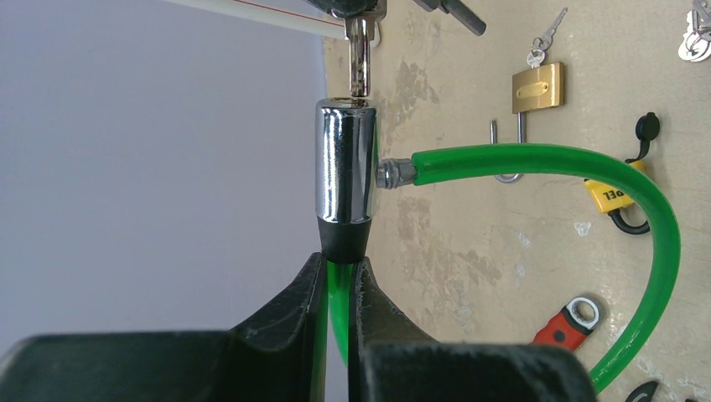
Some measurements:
The brass padlock at [539, 83] is roughly 5.4 cm across.
Measured from the camera, the key at [544, 41] is 39.2 cm away.
